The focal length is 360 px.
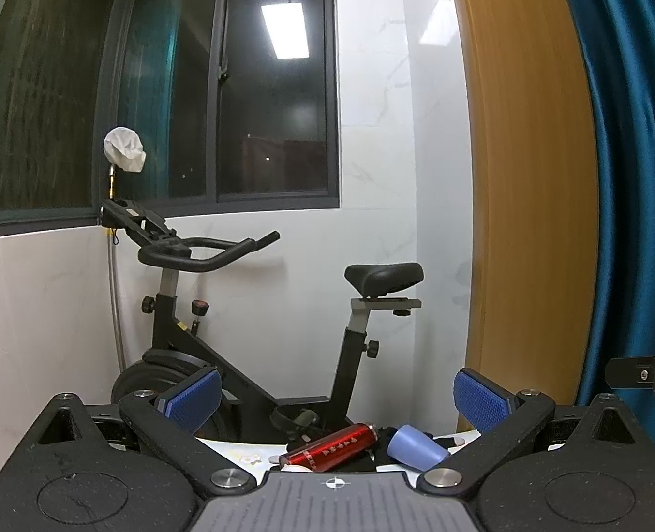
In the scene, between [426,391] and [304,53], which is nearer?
[426,391]

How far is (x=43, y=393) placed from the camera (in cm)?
78.8

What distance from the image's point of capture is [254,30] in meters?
1.30

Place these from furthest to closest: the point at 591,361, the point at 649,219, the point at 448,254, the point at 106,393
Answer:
the point at 106,393 > the point at 448,254 > the point at 591,361 > the point at 649,219

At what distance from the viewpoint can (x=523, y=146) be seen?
2.093ft

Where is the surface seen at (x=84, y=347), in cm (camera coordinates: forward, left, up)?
(104.0, 85.9, -27.4)

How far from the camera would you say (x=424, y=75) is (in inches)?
40.46

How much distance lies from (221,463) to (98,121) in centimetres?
172.7

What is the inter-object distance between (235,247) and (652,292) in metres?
0.94

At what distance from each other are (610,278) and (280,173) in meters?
1.17

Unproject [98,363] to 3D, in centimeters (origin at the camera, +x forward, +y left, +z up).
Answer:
(110.9, 84.9, -34.6)

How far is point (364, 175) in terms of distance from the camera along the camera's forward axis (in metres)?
1.25

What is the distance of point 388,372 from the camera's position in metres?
1.33

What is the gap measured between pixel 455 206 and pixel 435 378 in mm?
527

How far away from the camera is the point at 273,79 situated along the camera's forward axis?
1331 mm

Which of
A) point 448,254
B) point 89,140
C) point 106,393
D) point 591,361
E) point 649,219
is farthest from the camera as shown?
point 89,140

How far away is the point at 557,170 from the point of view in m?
0.64

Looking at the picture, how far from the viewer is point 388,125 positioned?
1227 mm

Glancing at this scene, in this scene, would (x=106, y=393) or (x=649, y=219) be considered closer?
(x=649, y=219)

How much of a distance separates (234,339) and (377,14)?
1.38 m

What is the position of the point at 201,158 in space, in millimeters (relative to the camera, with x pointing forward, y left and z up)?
(1370, 512, 441)

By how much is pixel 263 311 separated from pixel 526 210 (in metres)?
0.95

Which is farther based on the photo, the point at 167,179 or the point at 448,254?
the point at 167,179
